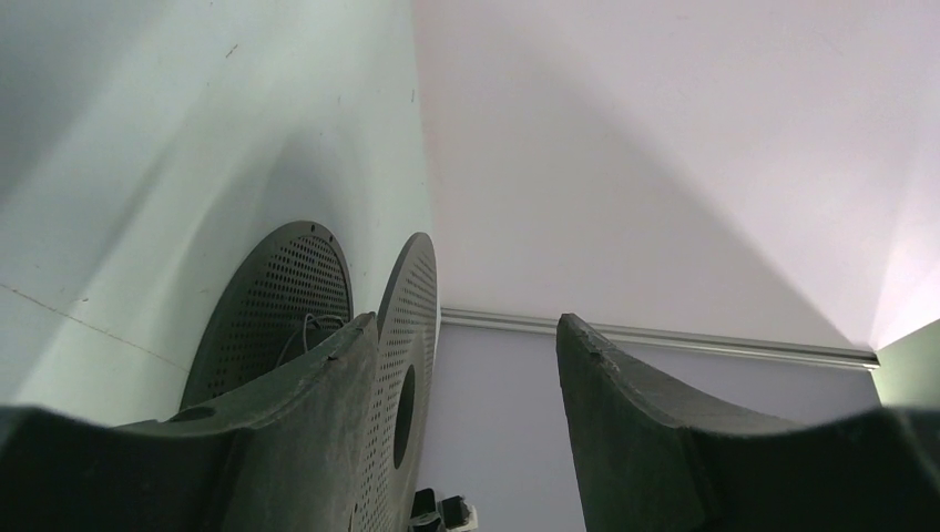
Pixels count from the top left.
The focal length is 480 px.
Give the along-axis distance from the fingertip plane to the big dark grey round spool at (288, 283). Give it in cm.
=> 6.3 cm.
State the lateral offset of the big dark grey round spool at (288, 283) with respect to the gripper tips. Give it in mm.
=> 89 mm to the left.
